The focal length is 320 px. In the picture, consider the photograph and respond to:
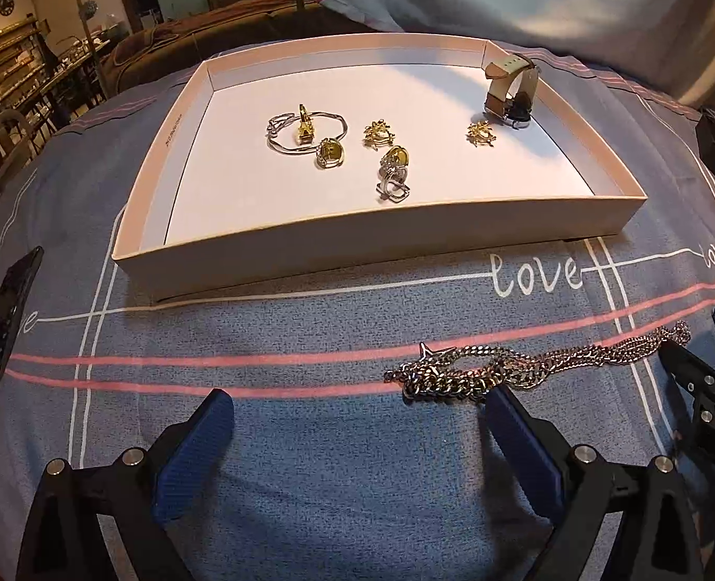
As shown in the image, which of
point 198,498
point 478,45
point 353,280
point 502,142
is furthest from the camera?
point 478,45

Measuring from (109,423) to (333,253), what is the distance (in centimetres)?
14.2

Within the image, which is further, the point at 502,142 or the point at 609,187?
the point at 502,142

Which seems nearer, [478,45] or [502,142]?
[502,142]

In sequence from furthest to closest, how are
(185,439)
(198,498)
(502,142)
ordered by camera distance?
1. (502,142)
2. (198,498)
3. (185,439)

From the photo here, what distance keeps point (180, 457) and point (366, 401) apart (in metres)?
0.073

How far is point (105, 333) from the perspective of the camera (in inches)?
5.49

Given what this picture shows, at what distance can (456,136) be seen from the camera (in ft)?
0.661

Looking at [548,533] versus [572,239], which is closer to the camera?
[548,533]

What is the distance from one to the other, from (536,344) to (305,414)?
0.108m

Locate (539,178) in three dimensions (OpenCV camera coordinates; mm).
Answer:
(123, -77, 184)

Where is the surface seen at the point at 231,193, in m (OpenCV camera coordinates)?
(-0.076, -0.059, 0.179)

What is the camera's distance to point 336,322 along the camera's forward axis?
5.43 inches

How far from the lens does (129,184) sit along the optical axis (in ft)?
0.665

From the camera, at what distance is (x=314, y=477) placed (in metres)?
0.106

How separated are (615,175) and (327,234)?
198 millimetres

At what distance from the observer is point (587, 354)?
12.8cm

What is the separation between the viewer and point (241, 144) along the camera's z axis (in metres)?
0.204

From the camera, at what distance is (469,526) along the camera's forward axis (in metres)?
0.091

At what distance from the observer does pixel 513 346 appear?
13.1 cm

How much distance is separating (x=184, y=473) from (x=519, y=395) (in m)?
0.127

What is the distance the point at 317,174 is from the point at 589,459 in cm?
18.8

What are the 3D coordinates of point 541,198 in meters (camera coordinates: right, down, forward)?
(0.084, -0.043, 0.126)
